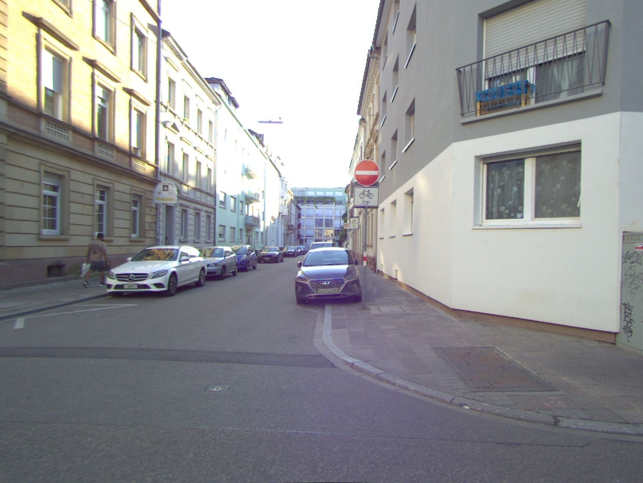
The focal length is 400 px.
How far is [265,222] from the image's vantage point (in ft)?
187

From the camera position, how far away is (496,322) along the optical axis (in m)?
7.12

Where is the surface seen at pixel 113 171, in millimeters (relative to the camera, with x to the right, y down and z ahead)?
(-8984, -2916, 17376)

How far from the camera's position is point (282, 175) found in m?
70.3

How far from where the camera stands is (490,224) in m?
7.21

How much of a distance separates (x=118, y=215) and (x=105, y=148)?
2.84 m

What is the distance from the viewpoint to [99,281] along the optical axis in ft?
44.2

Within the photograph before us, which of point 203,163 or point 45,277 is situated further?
point 203,163

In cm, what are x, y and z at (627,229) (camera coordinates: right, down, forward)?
(455, -17, 579)

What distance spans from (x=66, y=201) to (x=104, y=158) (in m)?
2.92

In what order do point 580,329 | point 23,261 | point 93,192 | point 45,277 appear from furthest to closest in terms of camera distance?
point 93,192 > point 45,277 > point 23,261 > point 580,329

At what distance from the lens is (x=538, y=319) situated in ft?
22.0

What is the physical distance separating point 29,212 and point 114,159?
5403mm

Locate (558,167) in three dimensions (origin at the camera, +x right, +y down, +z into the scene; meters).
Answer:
(4.12, -1.24, 6.80)

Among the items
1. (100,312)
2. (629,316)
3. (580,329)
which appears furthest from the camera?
(100,312)

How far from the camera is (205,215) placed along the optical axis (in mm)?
30846

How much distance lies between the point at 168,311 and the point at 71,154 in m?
9.34

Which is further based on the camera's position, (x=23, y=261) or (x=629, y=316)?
(x=23, y=261)

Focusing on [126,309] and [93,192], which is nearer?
[126,309]

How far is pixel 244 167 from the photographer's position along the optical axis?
42.9 m

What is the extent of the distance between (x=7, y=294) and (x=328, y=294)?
27.0ft

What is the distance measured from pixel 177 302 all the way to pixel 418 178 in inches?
273

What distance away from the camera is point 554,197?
6817 millimetres
